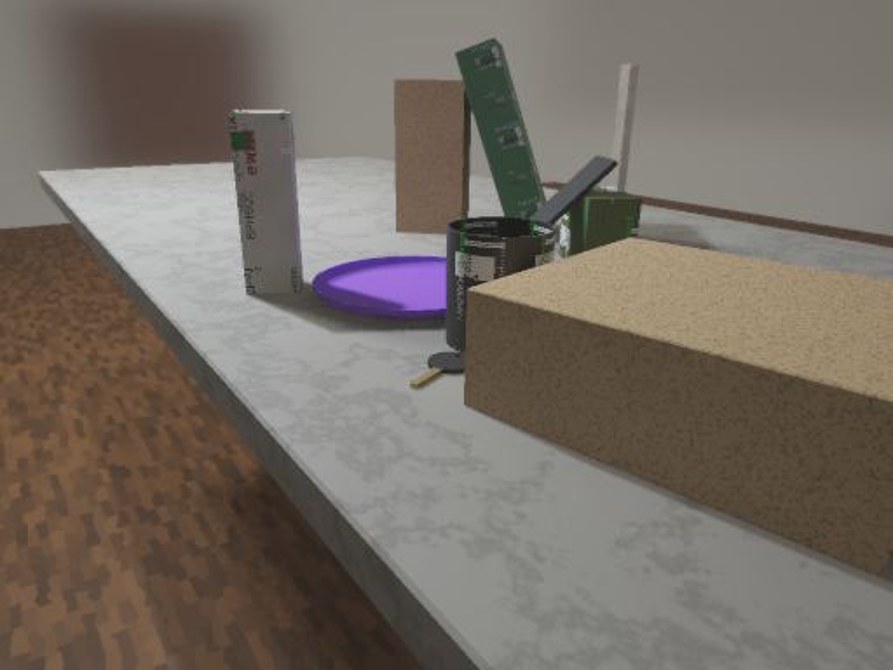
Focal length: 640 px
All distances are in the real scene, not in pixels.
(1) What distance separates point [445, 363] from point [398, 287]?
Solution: 0.164 m.
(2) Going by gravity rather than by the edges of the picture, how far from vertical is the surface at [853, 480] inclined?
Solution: 0 deg.
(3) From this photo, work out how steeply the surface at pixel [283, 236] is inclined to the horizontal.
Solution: 90 deg.
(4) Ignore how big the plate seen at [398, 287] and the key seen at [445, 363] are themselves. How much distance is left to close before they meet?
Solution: 0.056 m.
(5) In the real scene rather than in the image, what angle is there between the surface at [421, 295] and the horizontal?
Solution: 0 deg.
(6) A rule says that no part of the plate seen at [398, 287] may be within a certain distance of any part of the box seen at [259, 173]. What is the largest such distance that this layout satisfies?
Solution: 0.011 m.
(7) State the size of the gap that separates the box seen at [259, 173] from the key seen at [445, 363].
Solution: 0.172 m.
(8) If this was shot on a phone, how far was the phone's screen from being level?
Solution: 69 deg.
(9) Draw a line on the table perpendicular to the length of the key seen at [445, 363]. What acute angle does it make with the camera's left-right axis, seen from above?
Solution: 16 deg.
